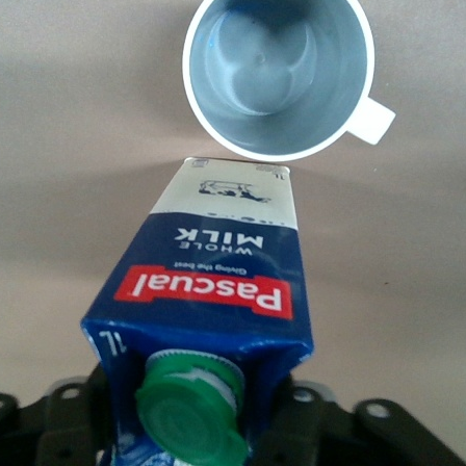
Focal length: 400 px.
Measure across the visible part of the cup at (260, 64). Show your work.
True size ≈ 8.1 cm
Opposite edges: (184, 80), (372, 43)
Apparent size = sqrt((372 - 184)^2 + (80 - 43)^2) = 192 px
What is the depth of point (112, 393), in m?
0.123
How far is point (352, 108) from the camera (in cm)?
18.2
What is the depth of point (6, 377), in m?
0.378
